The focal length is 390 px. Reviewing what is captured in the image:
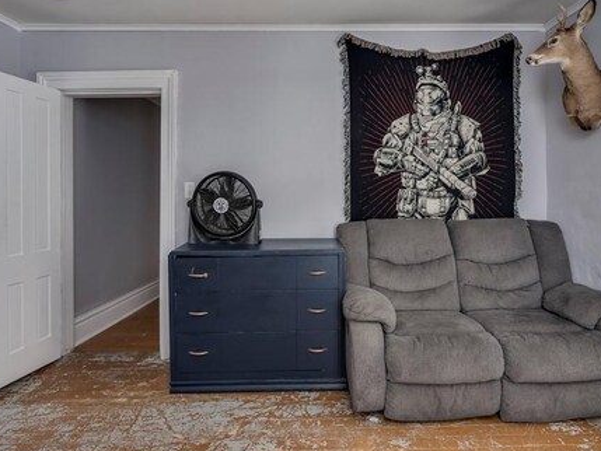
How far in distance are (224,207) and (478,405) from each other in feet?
6.03

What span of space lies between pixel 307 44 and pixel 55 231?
222cm

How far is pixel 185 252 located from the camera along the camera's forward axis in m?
2.35

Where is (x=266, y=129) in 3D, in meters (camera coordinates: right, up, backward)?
(-0.24, 0.70, -2.81)

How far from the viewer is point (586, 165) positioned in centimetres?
236

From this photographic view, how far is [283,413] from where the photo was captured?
2168 mm

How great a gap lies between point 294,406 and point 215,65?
2.32m

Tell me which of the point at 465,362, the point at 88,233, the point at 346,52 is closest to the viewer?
the point at 465,362

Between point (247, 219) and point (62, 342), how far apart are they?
1.72 metres

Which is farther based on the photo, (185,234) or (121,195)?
(121,195)

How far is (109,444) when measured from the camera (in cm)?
196

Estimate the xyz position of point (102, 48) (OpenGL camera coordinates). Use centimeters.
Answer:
(-141, 128, -281)

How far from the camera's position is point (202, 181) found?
2.60m

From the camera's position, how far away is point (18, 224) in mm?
2528

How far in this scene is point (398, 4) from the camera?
2382 millimetres

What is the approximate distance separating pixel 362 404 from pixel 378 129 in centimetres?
177

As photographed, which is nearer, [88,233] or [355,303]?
[355,303]

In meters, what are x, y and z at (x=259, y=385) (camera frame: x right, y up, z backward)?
(-0.24, -0.95, -2.40)

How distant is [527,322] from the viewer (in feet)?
7.10

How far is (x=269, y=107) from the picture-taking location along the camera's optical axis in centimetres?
279

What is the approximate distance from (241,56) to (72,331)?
7.98ft

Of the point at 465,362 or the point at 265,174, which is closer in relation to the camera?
the point at 465,362

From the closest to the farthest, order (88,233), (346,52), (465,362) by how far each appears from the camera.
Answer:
(465,362), (346,52), (88,233)
